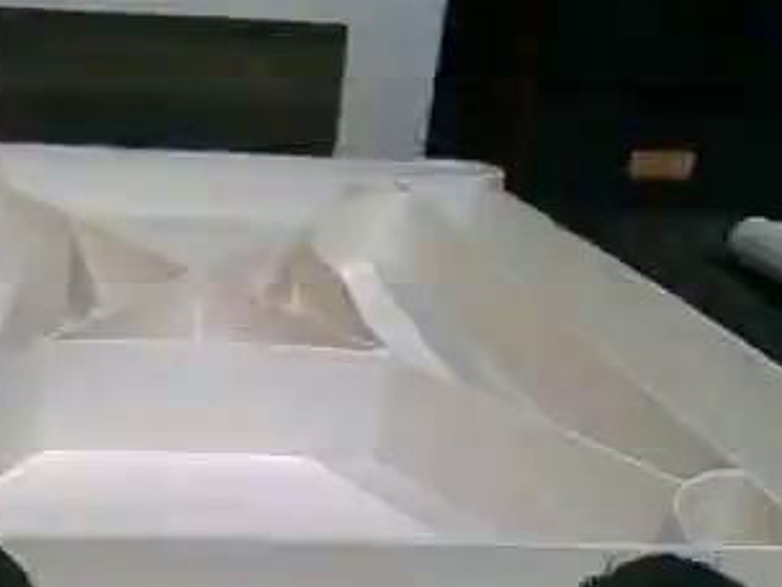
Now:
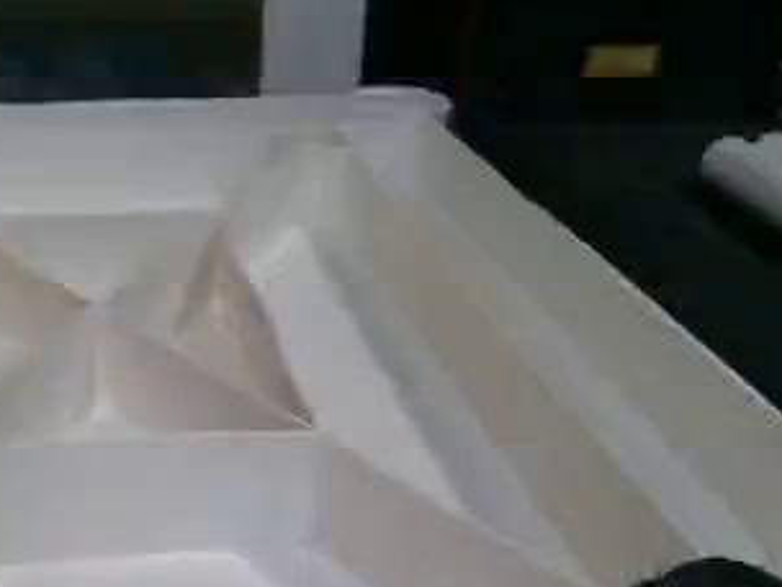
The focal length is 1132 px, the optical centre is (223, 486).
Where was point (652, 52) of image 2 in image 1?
[688, 158]
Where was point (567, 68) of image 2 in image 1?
[613, 166]
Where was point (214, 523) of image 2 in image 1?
[292, 427]
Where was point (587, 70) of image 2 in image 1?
[631, 168]
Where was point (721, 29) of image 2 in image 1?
[755, 141]
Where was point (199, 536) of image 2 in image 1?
[278, 438]
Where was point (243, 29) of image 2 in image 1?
[322, 108]
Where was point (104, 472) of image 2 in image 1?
[204, 369]
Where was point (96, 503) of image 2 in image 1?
[194, 397]
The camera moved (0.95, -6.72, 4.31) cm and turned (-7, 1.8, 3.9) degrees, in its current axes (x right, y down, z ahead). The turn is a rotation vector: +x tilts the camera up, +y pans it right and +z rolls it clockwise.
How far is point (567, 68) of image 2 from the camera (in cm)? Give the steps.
In image 1: (613, 166)
Lens distortion: small
Without the rotation = (613, 166) rotated by (7, -1.8, -3.9) degrees = (562, -11)
Disparity in y = -11 - 68 = -79 px
Pixels from centre = -11 - 486 = -497 px
Depth = (focal length * move down - pixels from centre * move ahead) / disparity = (1132 * (-6.72) - (-497) * 4.31) / (-79) = (-7607.04 - (-2142.07)) / (-79) = -5464.97 / (-79) = 69.2 cm
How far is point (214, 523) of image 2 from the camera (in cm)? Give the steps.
In image 1: (292, 427)
Lens distortion: small
Without the rotation = (292, 427) rotated by (7, -1.8, -3.9) degrees = (248, 284)
Disparity in y = 284 - 523 = -239 px
Pixels from centre = 284 - 486 = -202 px
Depth = (focal length * move down - pixels from centre * move ahead) / disparity = (1132 * (-6.72) - (-202) * 4.31) / (-239) = (-7607.04 - (-870.62)) / (-239) = -6736.42 / (-239) = 28.2 cm
